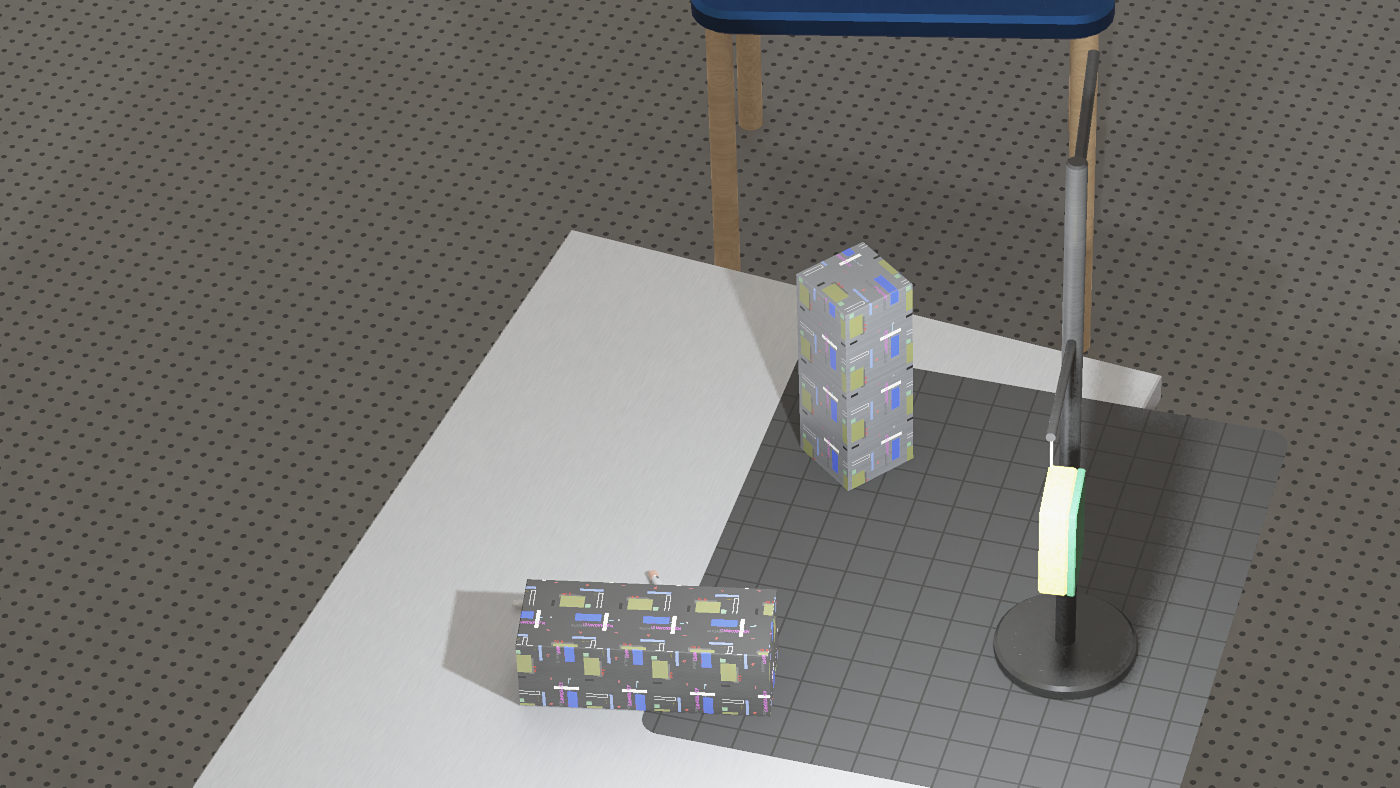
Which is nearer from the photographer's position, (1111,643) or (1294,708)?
(1111,643)

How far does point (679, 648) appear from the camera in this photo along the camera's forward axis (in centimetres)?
387.8

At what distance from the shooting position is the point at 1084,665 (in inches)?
154.61

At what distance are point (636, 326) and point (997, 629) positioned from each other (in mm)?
508

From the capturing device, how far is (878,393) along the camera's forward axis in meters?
4.063

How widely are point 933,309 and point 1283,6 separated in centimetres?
68.8

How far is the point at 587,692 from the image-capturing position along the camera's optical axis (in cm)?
391.6

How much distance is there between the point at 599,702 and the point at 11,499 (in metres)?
1.374

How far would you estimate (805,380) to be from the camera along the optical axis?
161.14 inches

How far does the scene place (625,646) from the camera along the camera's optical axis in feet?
12.737

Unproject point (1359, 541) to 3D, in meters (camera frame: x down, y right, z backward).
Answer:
(0.154, 0.687, -5.008)

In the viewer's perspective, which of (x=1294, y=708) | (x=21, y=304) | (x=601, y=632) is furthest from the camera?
(x=21, y=304)

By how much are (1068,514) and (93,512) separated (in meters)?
1.759

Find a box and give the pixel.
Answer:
(647, 647)

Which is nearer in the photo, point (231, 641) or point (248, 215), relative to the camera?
point (231, 641)

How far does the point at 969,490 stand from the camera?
410.9cm

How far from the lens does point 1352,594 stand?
494.9 centimetres

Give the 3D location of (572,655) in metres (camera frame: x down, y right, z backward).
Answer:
(0.212, -0.103, -3.889)
